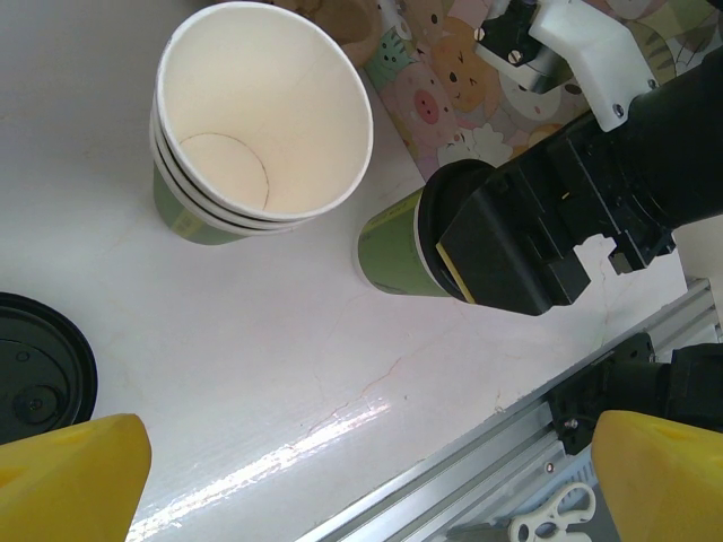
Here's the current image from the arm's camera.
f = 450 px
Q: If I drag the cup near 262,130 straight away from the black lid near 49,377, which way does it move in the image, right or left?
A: right
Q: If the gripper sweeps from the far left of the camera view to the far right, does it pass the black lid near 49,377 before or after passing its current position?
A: before
